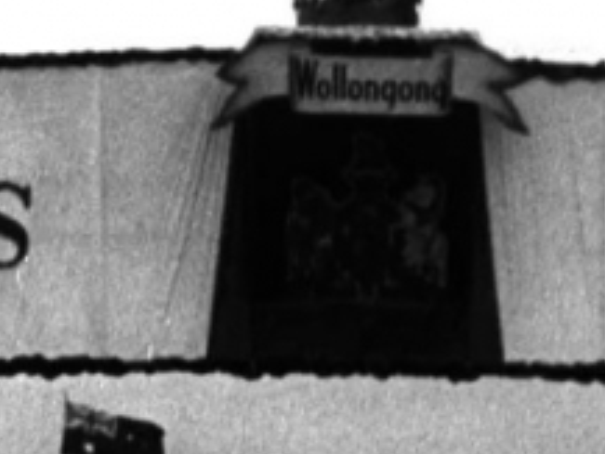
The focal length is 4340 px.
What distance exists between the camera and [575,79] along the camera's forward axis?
18.2 m

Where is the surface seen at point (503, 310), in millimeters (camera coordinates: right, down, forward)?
(840, 350, 18172)

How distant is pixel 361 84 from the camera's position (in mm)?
17542

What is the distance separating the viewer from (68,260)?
1816cm

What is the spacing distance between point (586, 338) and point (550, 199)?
0.61m

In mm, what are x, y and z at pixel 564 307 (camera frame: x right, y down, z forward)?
(1096, 338, 18156)

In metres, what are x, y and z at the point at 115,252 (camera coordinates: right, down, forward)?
(-0.78, 0.10, 18.18)

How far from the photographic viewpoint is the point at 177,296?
1825 cm

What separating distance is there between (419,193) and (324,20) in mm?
841

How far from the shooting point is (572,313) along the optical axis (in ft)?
59.6

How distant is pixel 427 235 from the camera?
1805cm

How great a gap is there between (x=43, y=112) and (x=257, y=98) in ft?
3.26

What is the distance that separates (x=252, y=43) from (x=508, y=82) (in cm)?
107

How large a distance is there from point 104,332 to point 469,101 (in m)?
1.85

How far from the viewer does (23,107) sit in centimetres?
1817

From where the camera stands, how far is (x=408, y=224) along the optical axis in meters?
18.0

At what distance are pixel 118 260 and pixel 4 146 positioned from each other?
675mm

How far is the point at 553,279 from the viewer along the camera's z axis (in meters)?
18.1
